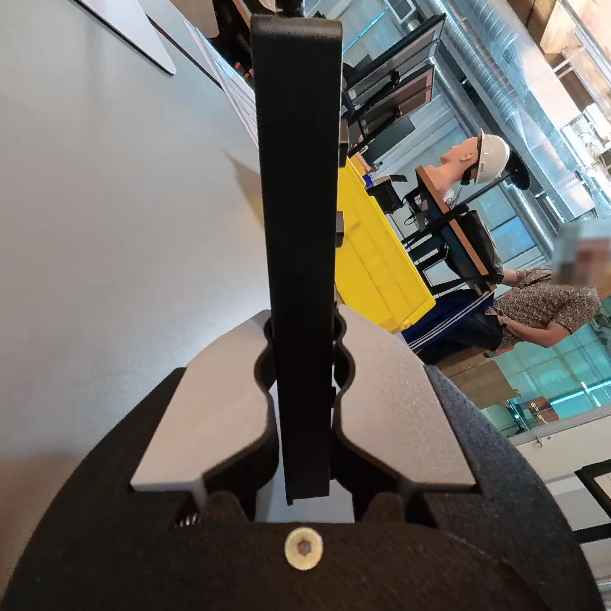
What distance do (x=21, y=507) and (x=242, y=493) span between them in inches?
2.60

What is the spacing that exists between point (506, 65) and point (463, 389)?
4192 mm

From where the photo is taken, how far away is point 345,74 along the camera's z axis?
159.0cm

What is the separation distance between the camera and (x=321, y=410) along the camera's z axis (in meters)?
0.111

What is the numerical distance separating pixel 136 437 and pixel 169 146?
0.896 ft

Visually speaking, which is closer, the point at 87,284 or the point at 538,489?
the point at 538,489

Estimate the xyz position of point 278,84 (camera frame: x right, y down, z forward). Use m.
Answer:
(-0.006, -0.048, 0.075)

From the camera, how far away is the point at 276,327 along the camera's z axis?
101 millimetres

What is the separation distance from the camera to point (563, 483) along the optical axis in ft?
8.661

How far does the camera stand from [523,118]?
15.025ft

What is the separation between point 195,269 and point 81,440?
0.417ft

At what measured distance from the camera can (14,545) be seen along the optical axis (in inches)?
3.08

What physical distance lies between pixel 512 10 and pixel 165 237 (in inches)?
224.46

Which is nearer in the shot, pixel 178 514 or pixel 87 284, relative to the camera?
pixel 178 514

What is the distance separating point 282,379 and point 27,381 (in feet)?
0.269

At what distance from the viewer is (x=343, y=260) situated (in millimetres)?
458

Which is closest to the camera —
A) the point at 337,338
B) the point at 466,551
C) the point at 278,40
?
the point at 466,551

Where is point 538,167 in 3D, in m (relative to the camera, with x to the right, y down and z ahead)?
(3.247, -1.871, 4.585)

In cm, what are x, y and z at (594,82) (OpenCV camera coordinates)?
(327.3, -248.6, 381.1)

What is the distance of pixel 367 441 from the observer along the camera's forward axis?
0.227ft

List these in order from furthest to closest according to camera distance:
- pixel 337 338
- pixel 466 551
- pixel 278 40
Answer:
pixel 337 338
pixel 278 40
pixel 466 551

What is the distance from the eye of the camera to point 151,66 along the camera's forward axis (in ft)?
1.118

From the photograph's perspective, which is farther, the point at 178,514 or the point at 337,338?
the point at 337,338
